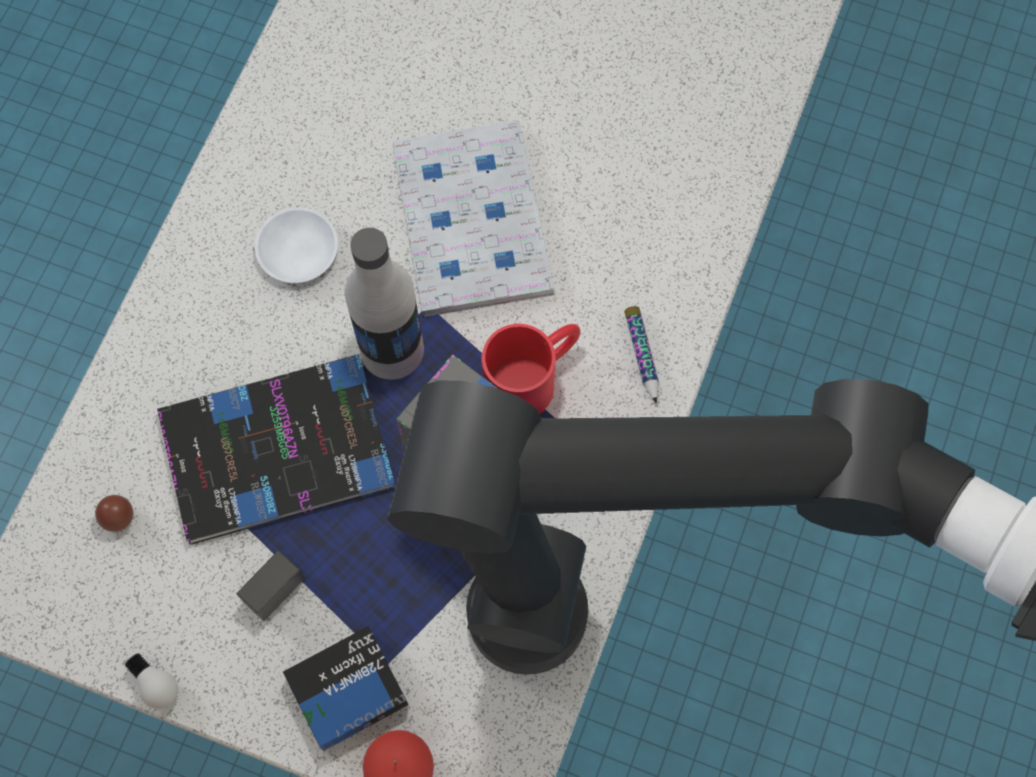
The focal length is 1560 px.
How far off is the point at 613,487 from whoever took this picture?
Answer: ~1.00 m
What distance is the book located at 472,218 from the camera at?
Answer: ~1.50 m
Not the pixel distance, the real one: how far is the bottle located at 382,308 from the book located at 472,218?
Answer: ~0.22 m
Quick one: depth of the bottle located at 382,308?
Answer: ~1.32 m
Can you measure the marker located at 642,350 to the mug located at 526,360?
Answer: ~0.11 m
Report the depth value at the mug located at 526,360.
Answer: ~1.46 m
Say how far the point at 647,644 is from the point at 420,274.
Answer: ~0.83 m
